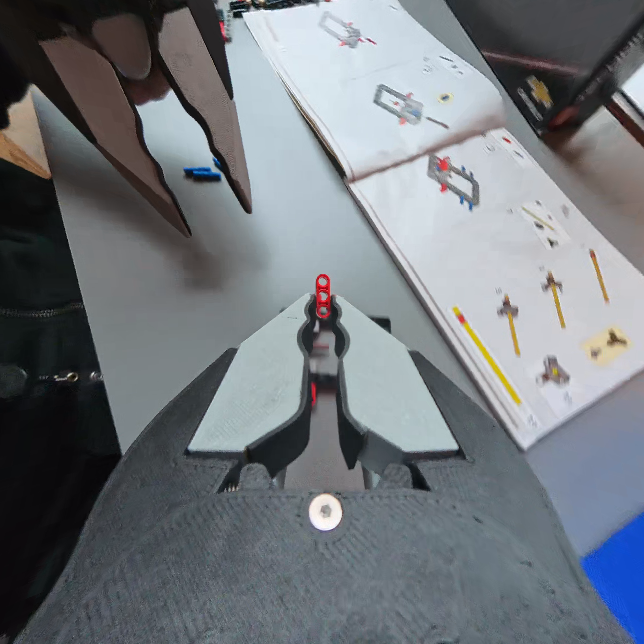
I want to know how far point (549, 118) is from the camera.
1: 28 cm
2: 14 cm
1
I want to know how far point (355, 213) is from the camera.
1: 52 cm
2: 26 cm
2
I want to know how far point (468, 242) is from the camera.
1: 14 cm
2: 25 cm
2
